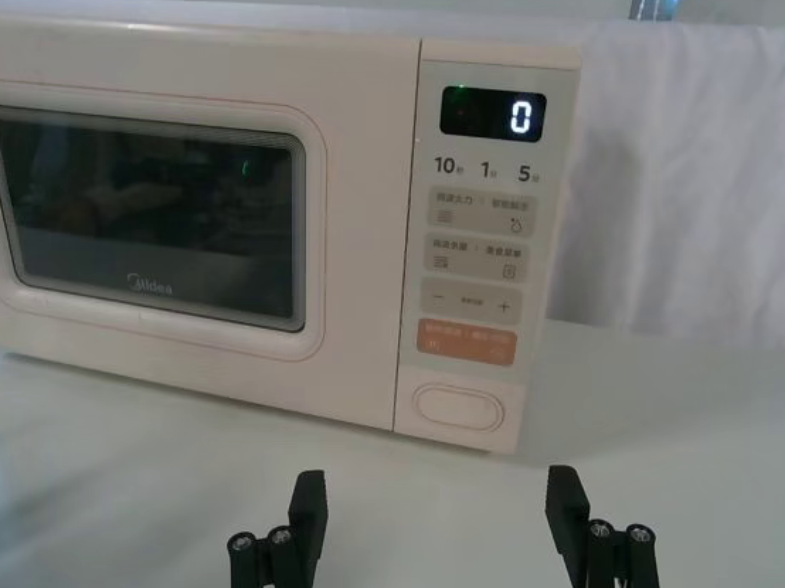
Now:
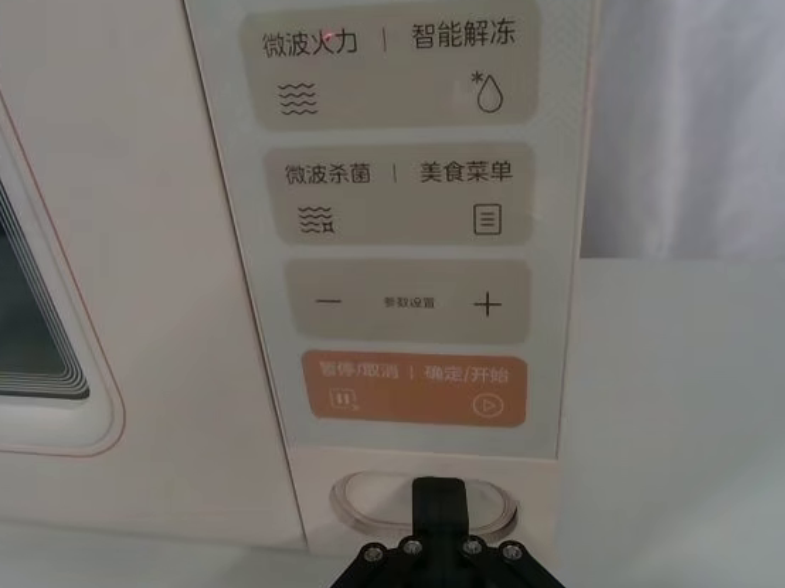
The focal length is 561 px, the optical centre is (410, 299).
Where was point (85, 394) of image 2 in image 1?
[299, 330]
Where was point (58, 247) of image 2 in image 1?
[321, 257]
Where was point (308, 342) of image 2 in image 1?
[423, 314]
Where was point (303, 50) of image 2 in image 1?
[452, 200]
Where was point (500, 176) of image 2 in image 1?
[516, 256]
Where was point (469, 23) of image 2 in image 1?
[512, 201]
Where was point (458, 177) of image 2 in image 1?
[500, 254]
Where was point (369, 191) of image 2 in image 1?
[464, 254]
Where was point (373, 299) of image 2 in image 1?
[457, 298]
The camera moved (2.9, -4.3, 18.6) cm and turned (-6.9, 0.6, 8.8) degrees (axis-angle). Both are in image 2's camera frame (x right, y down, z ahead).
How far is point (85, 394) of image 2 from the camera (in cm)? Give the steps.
In image 1: (299, 330)
Lens distortion: small
With the camera's turn undone = (299, 330) rotated by (6.9, -0.6, -8.8) degrees = (294, 280)
Parallax in x = 294 − 85 = 209 px
Pixels from centre = 294 − 410 = -116 px
Depth = (focal length × move right − pixels from centre × move ahead) ÷ parallax = (561 × 2.9 − (-116) × 18.6) ÷ 209 = (1626.9 − (-2157.6)) ÷ 209 = 3784.5 ÷ 209 = 18.1 cm
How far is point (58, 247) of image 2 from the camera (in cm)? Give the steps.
In image 1: (321, 257)
Lens distortion: small
With the camera's turn undone = (321, 257) rotated by (6.9, -0.6, -8.8) degrees = (303, 203)
Parallax in x = 303 − 58 = 245 px
Pixels from centre = 303 − 410 = -107 px
Depth = (focal length × move right − pixels from centre × move ahead) ÷ parallax = (561 × 2.9 − (-107) × 18.6) ÷ 245 = (1626.9 − (-1990.2)) ÷ 245 = 3617.1 ÷ 245 = 14.8 cm
